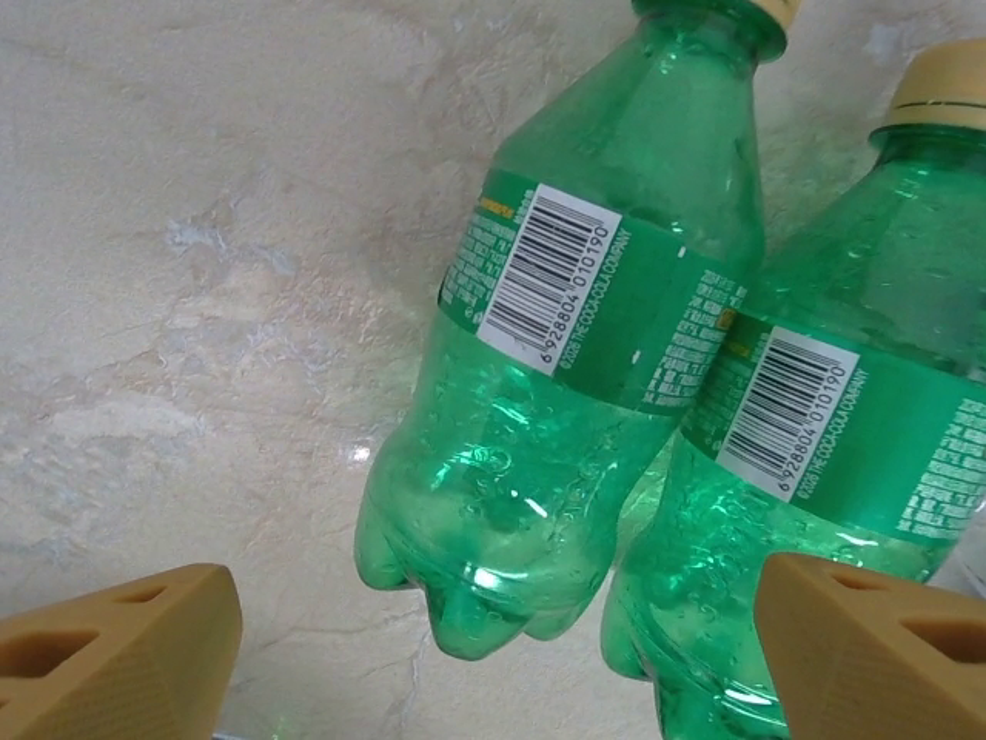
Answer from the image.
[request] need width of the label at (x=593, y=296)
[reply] 31 millimeters.
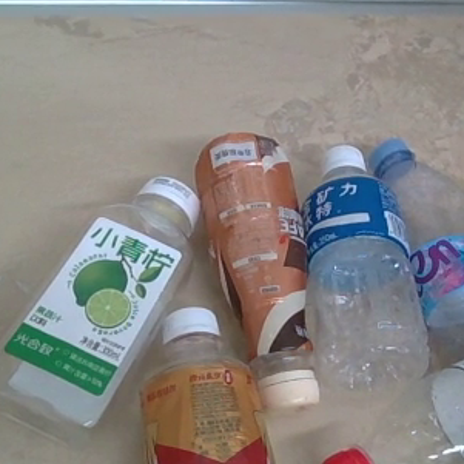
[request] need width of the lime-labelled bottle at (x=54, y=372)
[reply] 61 millimeters.
